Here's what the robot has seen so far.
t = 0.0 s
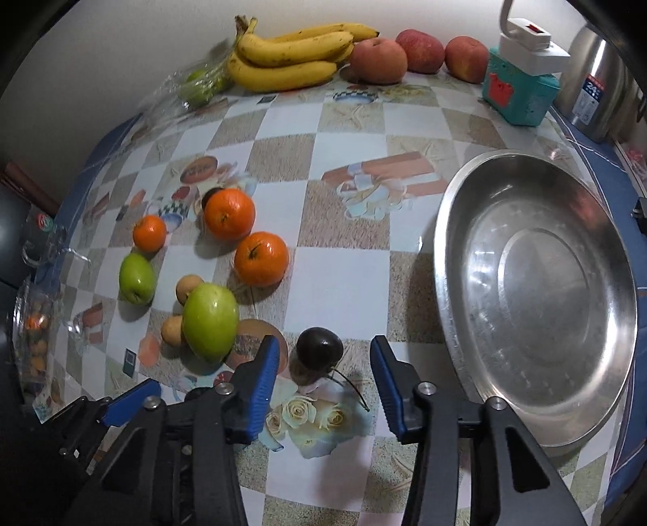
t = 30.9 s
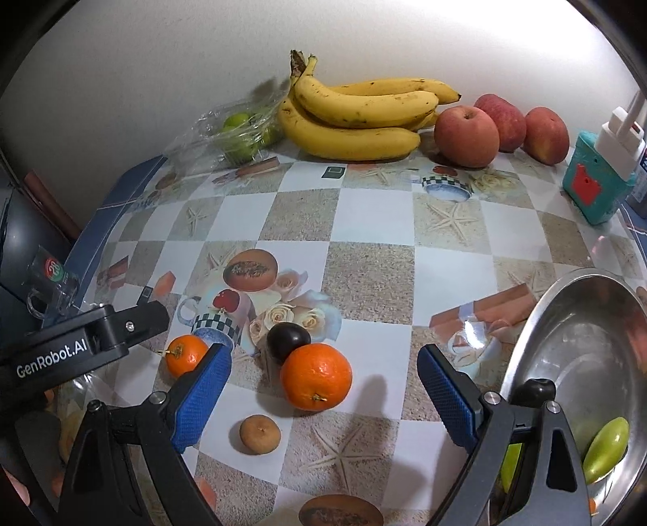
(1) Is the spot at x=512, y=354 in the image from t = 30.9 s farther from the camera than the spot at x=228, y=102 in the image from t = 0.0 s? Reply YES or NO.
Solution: NO
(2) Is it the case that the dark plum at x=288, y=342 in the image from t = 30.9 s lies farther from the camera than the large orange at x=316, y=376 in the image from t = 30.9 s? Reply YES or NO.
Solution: YES
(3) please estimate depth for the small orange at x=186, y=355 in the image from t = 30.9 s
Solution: 14.6 centimeters
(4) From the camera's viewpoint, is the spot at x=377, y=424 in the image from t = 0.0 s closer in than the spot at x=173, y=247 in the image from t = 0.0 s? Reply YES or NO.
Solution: YES
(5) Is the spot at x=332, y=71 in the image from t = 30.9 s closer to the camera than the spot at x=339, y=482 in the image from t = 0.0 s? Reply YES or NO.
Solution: NO
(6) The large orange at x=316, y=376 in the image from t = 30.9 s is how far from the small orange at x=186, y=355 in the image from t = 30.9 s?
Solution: 9.5 centimeters
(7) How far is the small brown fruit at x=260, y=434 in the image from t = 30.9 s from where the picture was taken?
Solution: 11.9 centimeters
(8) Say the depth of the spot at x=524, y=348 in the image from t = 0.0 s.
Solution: 12.6 centimeters
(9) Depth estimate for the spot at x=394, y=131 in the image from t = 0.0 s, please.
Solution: 20.1 centimeters
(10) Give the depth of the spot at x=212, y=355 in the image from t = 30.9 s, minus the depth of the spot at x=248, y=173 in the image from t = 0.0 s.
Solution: -11.7 centimeters
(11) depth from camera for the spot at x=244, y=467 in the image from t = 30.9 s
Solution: 12.6 centimeters
